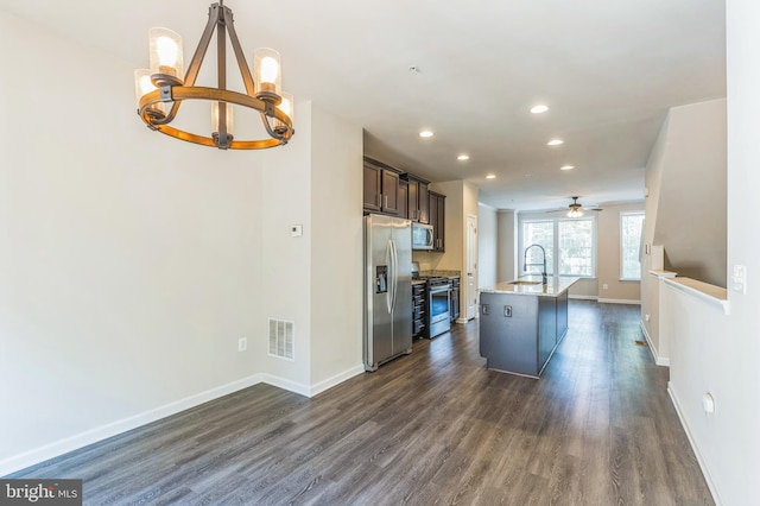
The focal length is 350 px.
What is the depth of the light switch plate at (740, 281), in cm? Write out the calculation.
Edges: (739, 264), (739, 292)
Real span ~ 12.5 cm
Span in pixels = 292 - 264 = 28 px
Distance from the camera = focal length * real span / span in pixels = 350 * 12.5 / 28 = 156.2 cm
